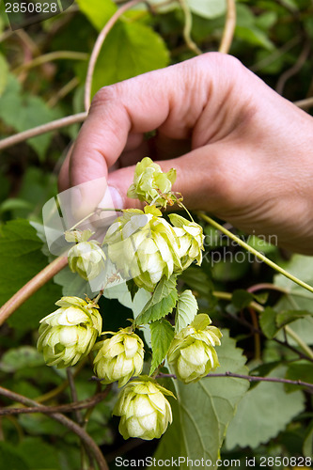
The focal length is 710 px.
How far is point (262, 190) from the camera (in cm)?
48.9
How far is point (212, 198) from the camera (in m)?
0.485
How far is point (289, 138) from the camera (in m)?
0.485
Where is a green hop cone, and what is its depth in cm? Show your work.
Pixel: (143, 246)
Edge pixels: (125, 210), (159, 280)
Size in pixels = sqrt((159 - 125)**2 + (280 - 210)**2) = 78 px
Physical size ~ 3.9 cm
Distance from the camera = focal length * physical size / size in pixels = 710 * 3.9 / 78 = 35.5 cm
